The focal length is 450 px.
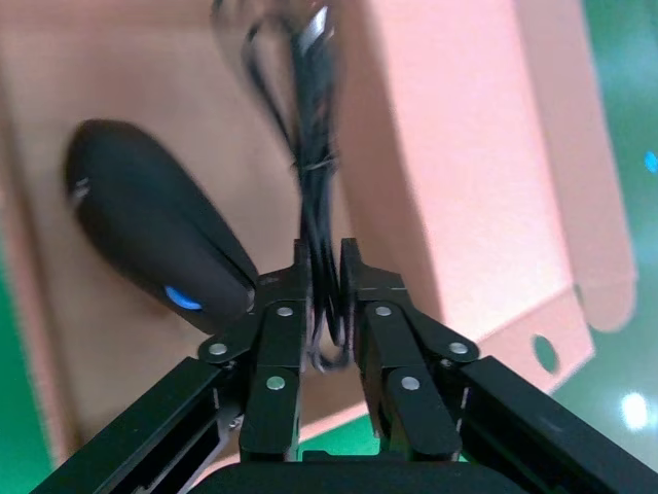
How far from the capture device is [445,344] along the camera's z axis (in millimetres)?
103

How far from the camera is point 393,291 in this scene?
12.4 centimetres

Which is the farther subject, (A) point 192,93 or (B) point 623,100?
(B) point 623,100

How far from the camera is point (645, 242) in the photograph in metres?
0.45

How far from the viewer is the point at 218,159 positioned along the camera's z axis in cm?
23.4

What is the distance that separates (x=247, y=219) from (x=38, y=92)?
0.11 meters

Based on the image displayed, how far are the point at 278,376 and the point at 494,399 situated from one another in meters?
0.04

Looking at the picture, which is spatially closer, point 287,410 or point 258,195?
point 287,410

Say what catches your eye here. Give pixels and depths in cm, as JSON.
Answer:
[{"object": "black mouse", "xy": [150, 237], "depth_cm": 17.4}]

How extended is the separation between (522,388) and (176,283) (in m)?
0.13

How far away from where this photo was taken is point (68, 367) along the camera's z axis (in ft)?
0.62

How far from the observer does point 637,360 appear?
425 millimetres

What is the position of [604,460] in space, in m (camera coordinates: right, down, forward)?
(0.043, 0.034, 0.073)

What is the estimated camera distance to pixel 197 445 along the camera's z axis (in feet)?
0.28

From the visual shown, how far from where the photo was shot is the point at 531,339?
12.18 inches

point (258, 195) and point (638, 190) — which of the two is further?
point (638, 190)

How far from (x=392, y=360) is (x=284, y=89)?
194 millimetres

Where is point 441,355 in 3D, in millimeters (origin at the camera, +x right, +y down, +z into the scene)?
(24, 24, 99)
